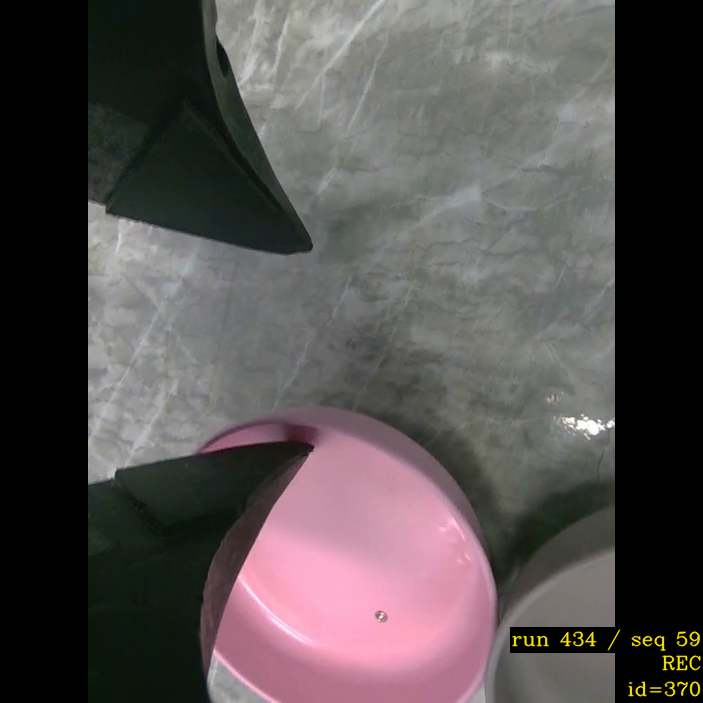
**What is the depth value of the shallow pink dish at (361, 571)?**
Roughly 6.1 inches.

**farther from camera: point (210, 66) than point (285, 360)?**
No.

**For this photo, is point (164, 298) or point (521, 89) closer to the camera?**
Point (521, 89) is closer.

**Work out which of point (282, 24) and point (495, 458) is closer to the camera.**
Closer: point (495, 458)

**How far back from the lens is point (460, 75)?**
5.2 inches.

